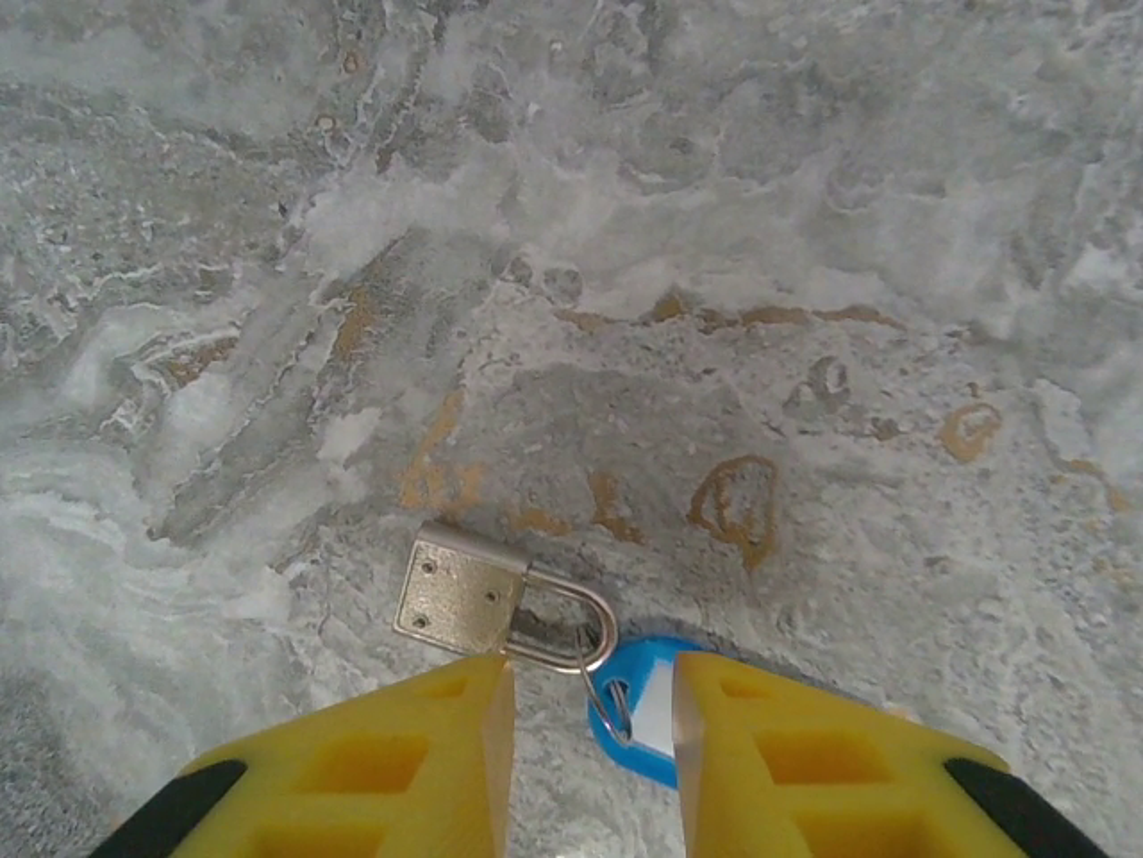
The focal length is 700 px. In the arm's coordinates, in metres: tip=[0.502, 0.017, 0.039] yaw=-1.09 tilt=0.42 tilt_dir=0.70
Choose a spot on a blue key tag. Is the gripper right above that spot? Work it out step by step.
Blue key tag: pixel (633, 683)
Spot straight below the gripper: (599, 653)
Gap right in the picture: about 0.006 m
Gap up in the picture: about -0.004 m
Picture right, in the arm's axes = (cos(yaw), sin(yaw)) = (cos(-1.09), sin(-1.09)) = (0.462, -0.887)
Picture up, in the arm's axes = (-sin(yaw), cos(yaw)) = (0.887, 0.462)
Move = gap right * picture right + gap up * picture up = 0.006 * (0.462, -0.887) + (-0.004) * (0.887, 0.462) = (-0.001, -0.007) m
New position = tip + move = (0.502, 0.017) + (-0.001, -0.007) = (0.501, 0.010) m
Length of the move = sqrt((-0.001)^2 + (-0.007)^2) = 0.007 m
Lined up (within 0.02 m)? 0.007 < 0.02, so yes
